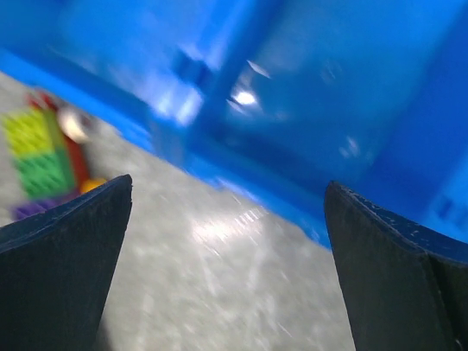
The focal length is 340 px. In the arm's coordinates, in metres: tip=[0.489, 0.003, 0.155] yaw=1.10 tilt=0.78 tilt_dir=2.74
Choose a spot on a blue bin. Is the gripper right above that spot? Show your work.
Blue bin: pixel (281, 66)
Where the gripper would land: (244, 150)
Offset right in the image ~ 0.028 m
Offset up in the image ~ 0.069 m
Image right, in the arm's axes = (cos(yaw), sin(yaw)) = (cos(1.10), sin(1.10)) = (0.454, 0.891)
Image up, in the arm's axes = (-sin(yaw), cos(yaw)) = (-0.891, 0.454)
Move = offset right * image right + offset up * image up = 0.028 * (0.454, 0.891) + 0.069 * (-0.891, 0.454) = (-0.049, 0.056) m
Goal = tip + move = (0.489, 0.003) + (-0.049, 0.056) = (0.440, 0.059) m
Length of the move = sqrt((-0.049)**2 + 0.056**2) = 0.074 m
Lined up (within 0.02 m)? 0.074 >= 0.02, so no
